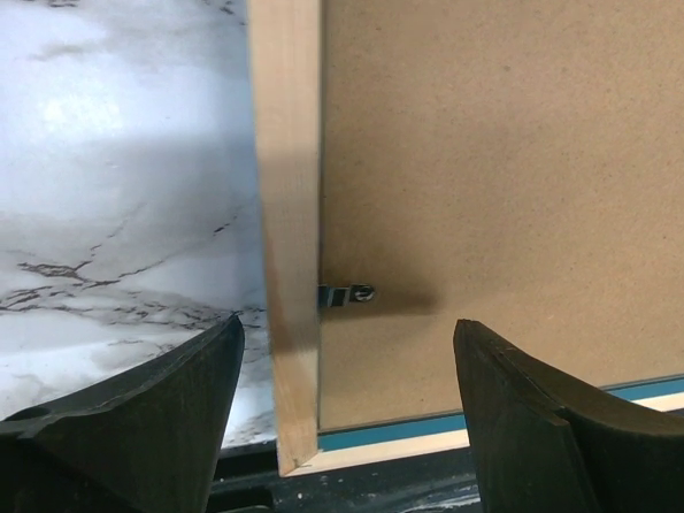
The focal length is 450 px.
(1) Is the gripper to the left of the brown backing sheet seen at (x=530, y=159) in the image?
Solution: yes
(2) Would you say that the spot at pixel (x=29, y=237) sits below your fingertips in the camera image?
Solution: No.
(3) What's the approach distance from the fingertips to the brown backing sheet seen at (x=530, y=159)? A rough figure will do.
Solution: About 4 cm.
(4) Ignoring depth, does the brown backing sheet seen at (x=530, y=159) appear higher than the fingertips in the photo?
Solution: Yes.
